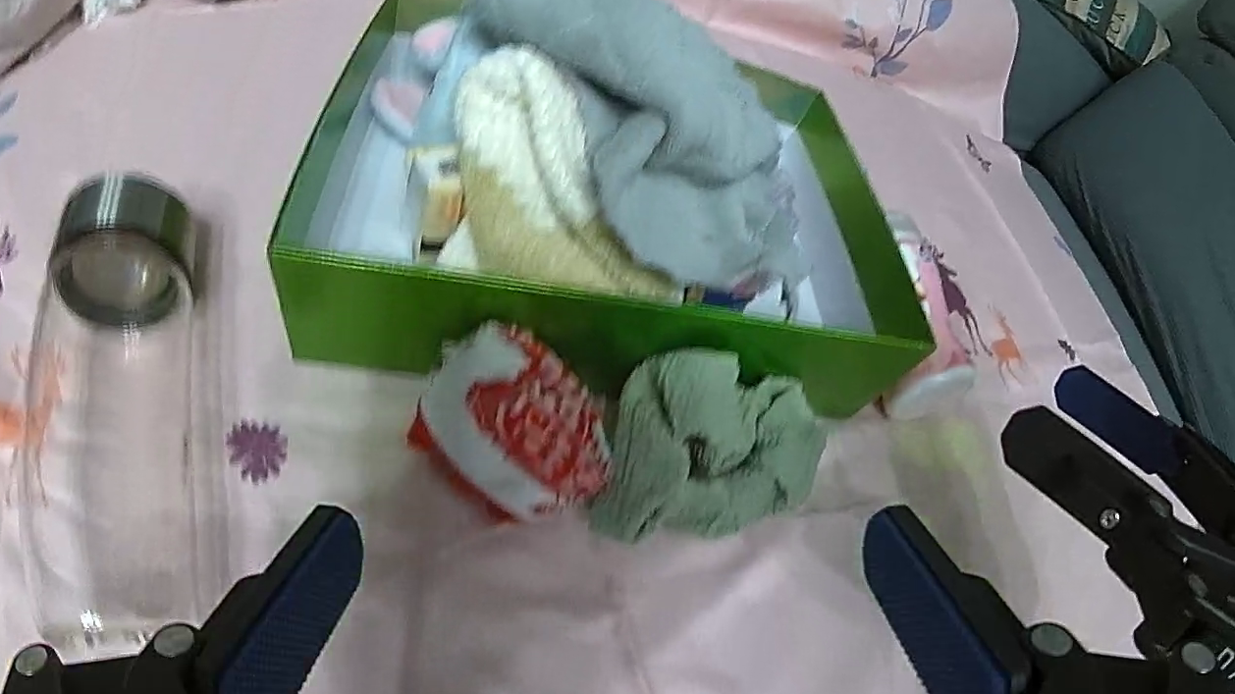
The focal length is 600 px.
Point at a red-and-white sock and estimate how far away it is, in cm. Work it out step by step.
Pixel: (520, 426)
Endpoints: (441, 359), (587, 499)
Size in the image = √((587 − 441)² + (499 − 359)²) = 202 px
Real size ≈ 6.8 cm
Distance = focal length × real size / size in the image = 600 × 6.8 / 202 = 20.2 cm
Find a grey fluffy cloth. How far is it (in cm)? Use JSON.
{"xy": [648, 92], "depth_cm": 21.2}
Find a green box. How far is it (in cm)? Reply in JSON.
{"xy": [520, 313], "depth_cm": 20.0}
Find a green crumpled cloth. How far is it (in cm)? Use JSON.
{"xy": [707, 455], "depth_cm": 21.4}
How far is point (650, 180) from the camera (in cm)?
22.6
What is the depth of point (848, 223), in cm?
31.6
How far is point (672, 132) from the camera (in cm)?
21.7
